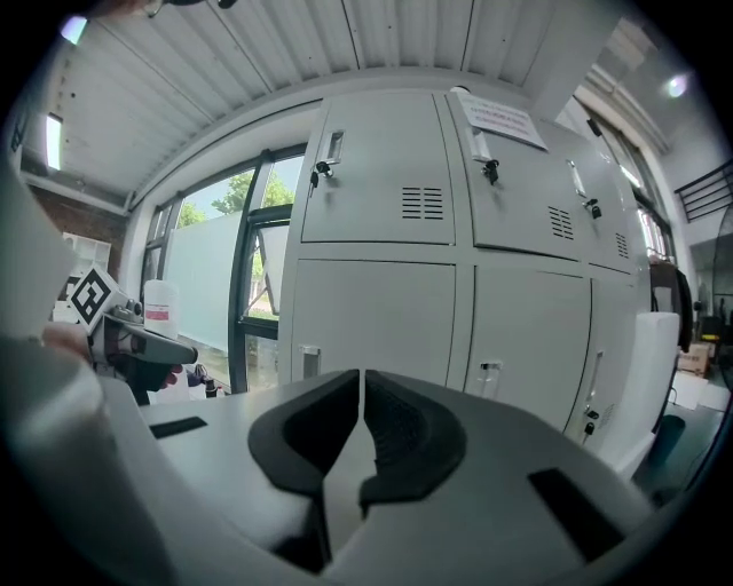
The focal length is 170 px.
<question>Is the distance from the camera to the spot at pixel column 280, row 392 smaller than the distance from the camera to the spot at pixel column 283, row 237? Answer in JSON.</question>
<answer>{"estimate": true}</answer>
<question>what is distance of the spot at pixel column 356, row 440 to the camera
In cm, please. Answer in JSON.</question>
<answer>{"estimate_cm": 25.8}</answer>
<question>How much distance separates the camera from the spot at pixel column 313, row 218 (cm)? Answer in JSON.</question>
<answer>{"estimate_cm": 29.2}</answer>
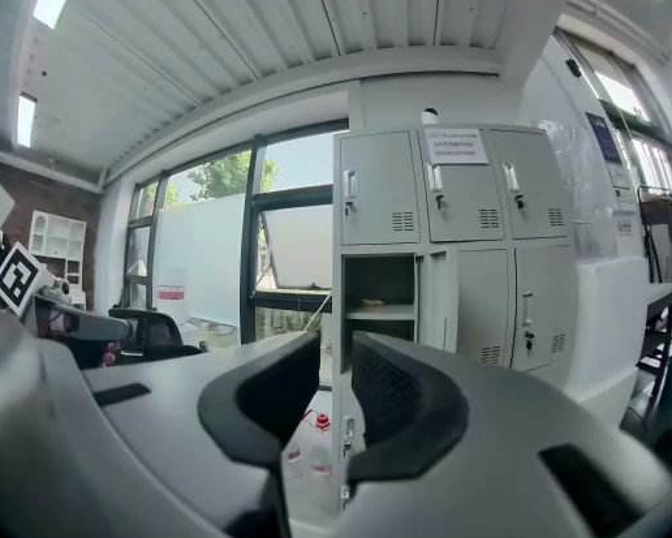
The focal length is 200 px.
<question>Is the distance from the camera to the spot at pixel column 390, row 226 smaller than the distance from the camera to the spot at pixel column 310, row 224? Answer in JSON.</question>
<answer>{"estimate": true}</answer>
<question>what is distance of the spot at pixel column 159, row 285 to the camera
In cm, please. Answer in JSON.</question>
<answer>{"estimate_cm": 117.5}</answer>
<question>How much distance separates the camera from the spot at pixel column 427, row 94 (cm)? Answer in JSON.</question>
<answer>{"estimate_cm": 97.7}</answer>
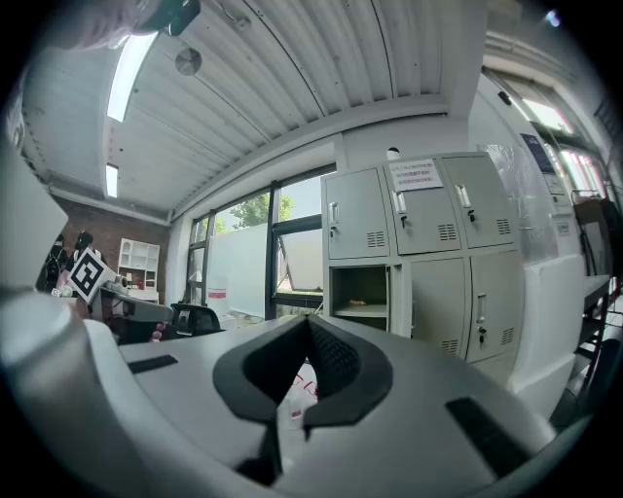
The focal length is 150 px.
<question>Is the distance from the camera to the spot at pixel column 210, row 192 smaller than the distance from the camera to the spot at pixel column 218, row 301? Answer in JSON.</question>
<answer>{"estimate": false}</answer>
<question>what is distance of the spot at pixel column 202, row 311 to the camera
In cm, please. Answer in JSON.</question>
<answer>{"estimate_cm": 73.0}</answer>
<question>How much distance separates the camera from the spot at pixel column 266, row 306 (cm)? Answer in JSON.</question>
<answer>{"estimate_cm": 159.0}</answer>
